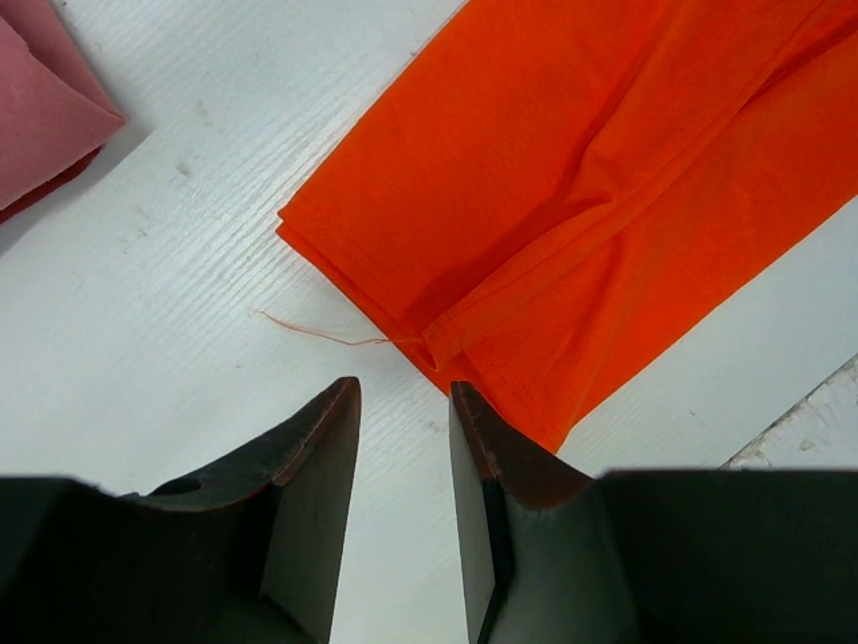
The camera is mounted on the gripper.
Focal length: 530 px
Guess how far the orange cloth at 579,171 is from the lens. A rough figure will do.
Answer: I'd say 10 inches.
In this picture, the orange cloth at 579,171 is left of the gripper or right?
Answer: Should be right.
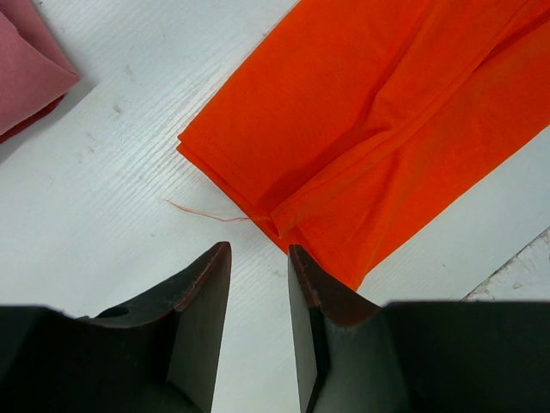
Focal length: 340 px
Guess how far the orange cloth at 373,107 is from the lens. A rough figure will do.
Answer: I'd say 10 inches.
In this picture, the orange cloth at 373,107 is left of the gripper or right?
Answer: Should be right.
